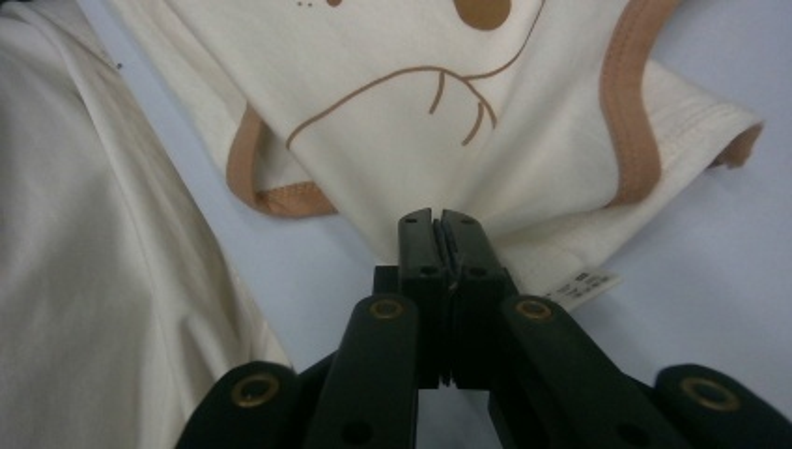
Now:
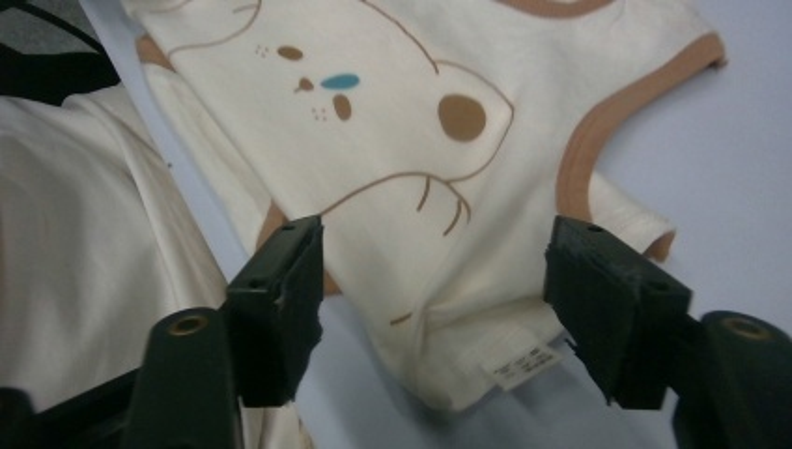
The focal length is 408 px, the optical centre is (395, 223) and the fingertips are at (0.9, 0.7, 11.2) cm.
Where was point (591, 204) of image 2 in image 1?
[646, 100]
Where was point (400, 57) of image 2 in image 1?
out of view
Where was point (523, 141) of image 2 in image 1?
[561, 22]
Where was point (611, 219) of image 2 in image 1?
[676, 115]
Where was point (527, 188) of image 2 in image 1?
[567, 80]
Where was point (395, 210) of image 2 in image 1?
[401, 114]
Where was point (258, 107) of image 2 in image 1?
out of view
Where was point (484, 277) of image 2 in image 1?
[515, 193]
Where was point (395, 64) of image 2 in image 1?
out of view
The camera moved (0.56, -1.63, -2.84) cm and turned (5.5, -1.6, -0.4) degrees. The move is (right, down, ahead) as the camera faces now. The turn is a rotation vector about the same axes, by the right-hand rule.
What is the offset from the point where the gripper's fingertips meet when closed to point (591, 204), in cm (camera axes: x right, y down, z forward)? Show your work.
Same point in image 1: (646, 100)
Lens distortion: small
With the camera's turn undone = (646, 100) rotated by (-5.5, 1.6, 0.4) degrees = (656, 142)
Parallax in x = 656 - 591 = 65 px
Pixels from centre = 656 - 395 = 261 px
Depth = (focal length × move right - pixels from centre × move ahead) / parallax = (408 × 0.56 - 261 × (-2.84)) / 65 = (228.48 - (-741.24)) / 65 = 969.72 / 65 = 14.9 cm
Right of the camera = (x - centre x) × depth / focal length = (591 - 395) × 14.9 / 408 = 7.2 cm
Down from the camera = (y - centre y) × depth / focal length = (204 - 223) × 14.9 / 408 = -0.7 cm
Offset = (right, down, depth) - fingertips = (7.2, -0.7, 14.9) - (0.9, 0.7, 11.2) = (6.3, -1.4, 3.7) cm
If I closed now, would that point be between the fingertips? no
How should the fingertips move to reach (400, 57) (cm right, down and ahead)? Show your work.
Same point in image 1: out of view, so can't triangulate
Depth ≈ 18.2 cm
Right of the camera = (x - centre x) × depth / focal length = (400 - 395) × 18.2 / 408 = 0.2 cm
Down from the camera = (y - centre y) × depth / focal length = (57 - 223) × 18.2 / 408 = -7.4 cm
Offset = (right, down, depth) - fingertips = (0.2, -7.4, 18.2) - (0.9, 0.7, 11.2) = (-0.7, -8.1, 7.0) cm
If I closed now, would that point be between the fingertips? no
